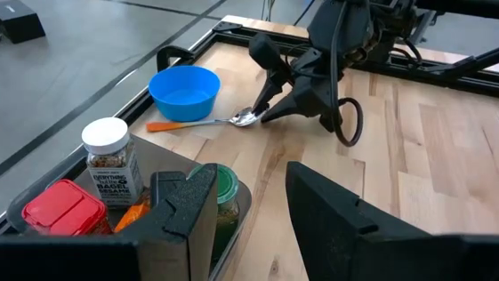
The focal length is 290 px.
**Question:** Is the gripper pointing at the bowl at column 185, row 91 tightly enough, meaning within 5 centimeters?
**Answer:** no

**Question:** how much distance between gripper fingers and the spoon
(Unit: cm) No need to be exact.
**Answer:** 37 centimeters

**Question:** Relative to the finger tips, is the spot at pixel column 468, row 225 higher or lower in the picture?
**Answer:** lower

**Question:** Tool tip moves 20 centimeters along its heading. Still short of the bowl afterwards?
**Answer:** yes

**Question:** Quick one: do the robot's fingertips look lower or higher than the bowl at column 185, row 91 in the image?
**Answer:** lower

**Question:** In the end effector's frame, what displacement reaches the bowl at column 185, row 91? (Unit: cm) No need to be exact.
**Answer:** 9 centimeters to the left, then 7 centimeters down, then 42 centimeters forward

